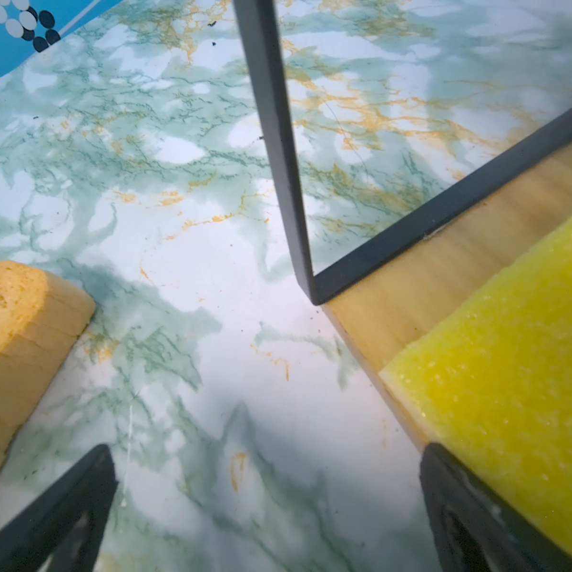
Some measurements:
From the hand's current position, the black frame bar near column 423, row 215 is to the right.
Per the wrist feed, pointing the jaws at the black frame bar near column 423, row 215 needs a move up.
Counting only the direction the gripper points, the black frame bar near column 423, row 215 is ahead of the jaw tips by 7.6 centimetres.
